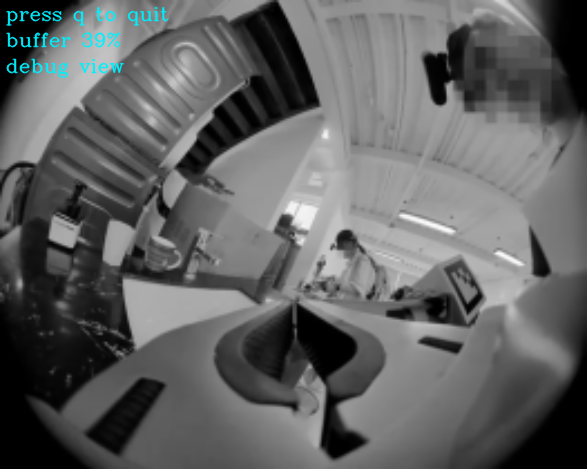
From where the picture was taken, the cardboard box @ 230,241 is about 1.9 feet away.
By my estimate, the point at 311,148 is 4.1 feet from the camera.
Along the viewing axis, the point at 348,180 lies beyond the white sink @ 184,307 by 6.0 feet.
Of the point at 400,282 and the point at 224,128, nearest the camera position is the point at 224,128.
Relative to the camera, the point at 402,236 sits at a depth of 10.9 feet.
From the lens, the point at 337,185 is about 6.3 feet away.
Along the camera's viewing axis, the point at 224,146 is 5.3 feet out.
